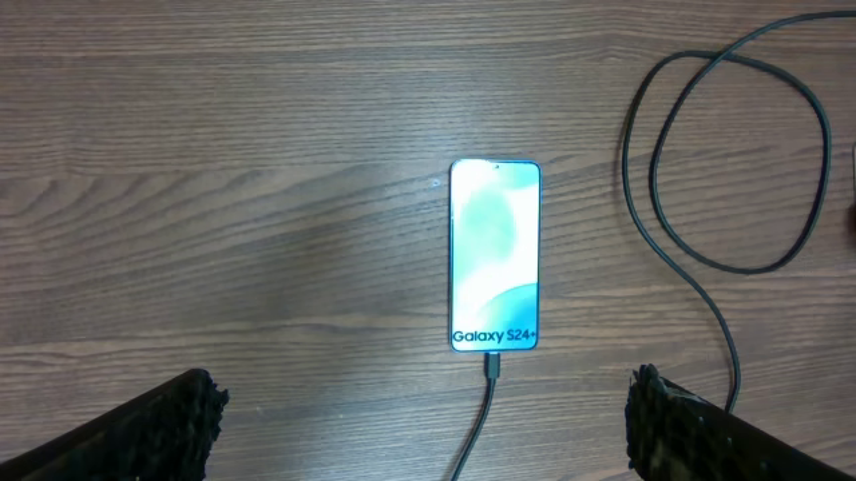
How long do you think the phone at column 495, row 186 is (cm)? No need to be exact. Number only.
16
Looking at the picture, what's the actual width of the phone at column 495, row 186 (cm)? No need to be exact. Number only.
7
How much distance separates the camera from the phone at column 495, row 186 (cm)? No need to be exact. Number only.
36
